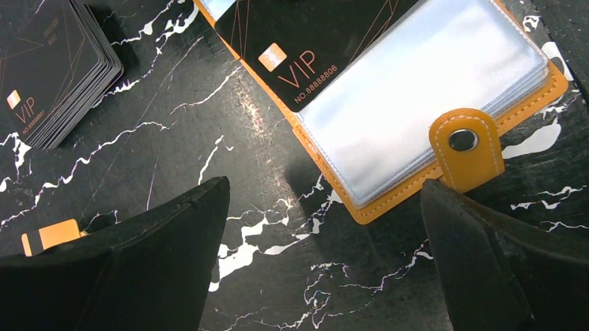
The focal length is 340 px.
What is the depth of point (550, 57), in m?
0.131
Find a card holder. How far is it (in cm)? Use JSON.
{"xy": [454, 68], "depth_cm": 13.5}
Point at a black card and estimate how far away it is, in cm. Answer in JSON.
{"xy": [299, 36], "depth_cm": 15.1}
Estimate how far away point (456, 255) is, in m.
0.111
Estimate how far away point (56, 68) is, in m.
0.200
